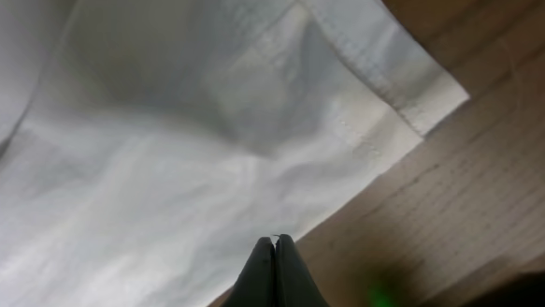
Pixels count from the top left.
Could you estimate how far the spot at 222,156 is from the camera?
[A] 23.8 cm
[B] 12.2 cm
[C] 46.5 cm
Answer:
B
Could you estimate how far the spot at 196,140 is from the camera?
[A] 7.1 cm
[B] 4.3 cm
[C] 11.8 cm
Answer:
C
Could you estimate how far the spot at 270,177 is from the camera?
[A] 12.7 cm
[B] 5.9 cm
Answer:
A
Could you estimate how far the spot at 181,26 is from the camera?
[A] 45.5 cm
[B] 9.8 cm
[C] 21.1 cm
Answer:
B
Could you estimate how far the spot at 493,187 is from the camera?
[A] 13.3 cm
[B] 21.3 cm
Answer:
A
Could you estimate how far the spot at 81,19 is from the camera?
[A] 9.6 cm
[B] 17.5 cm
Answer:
A
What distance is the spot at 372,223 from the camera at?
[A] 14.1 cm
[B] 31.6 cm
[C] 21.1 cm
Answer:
A
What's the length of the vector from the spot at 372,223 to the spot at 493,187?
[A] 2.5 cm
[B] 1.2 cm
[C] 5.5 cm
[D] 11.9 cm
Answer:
C
